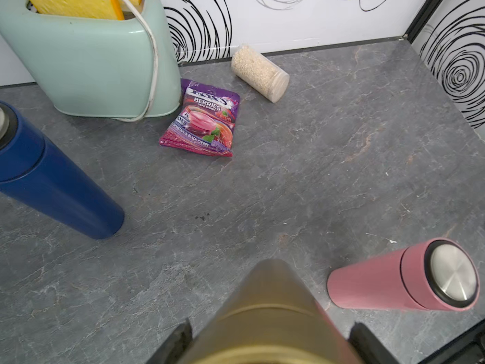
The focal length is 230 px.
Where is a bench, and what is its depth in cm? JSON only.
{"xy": [334, 156], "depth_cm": 52.3}
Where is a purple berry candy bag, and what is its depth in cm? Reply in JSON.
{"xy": [204, 121], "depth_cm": 44.5}
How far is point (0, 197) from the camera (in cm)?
37.6
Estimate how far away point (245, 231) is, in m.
0.42
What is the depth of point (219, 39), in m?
0.56
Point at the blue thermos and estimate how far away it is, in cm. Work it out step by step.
Location: (31, 166)
Edges: (16, 199), (47, 137)
Span in pixels = √((47 - 16)² + (199 - 137)²) = 69 px
Actual span ≈ 6.5 cm
Distance = focal length · actual span / span in pixels = 230 · 6.5 / 69 = 21.7 cm
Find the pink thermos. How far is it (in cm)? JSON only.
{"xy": [401, 277], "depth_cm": 23.9}
